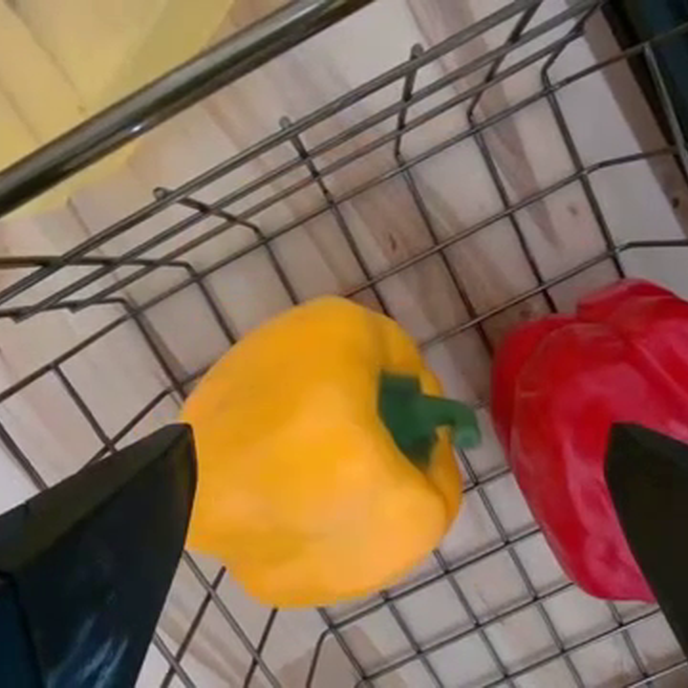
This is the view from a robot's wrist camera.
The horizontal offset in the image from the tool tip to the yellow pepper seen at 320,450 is 16 mm to the left.
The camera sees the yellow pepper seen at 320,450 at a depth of 138 mm.
